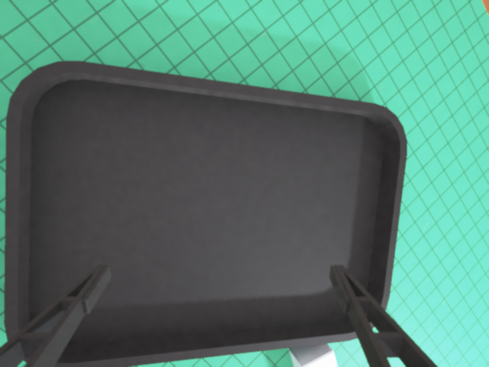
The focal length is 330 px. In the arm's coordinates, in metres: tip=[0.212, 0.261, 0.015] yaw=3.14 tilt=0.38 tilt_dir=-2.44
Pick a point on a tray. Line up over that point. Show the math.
Tray: at (194, 211)
Where the gripper would land: (188, 219)
Gap right in the image ≈ 0.005 m
Gap up in the image ≈ 0.006 m
Image right, in the arm's axes = (cos(yaw), sin(yaw)) = (cos(3.14), sin(3.14)) = (-1.000, 0.002)
Image up, in the arm's axes = (-sin(yaw), cos(yaw)) = (-0.002, -1.000)
Move = gap right × image right + gap up × image up = 0.005 × (-1.000, 0.002) + 0.006 × (-0.002, -1.000) = (-0.005, -0.006) m
Goal = tip + move = (0.212, 0.261) + (-0.005, -0.006) = (0.207, 0.255) m
Distance to move = √((-0.005)² + (-0.006)²) = 0.008 m
Lined up already (within 0.02 m)? 0.008 < 0.02, so yes
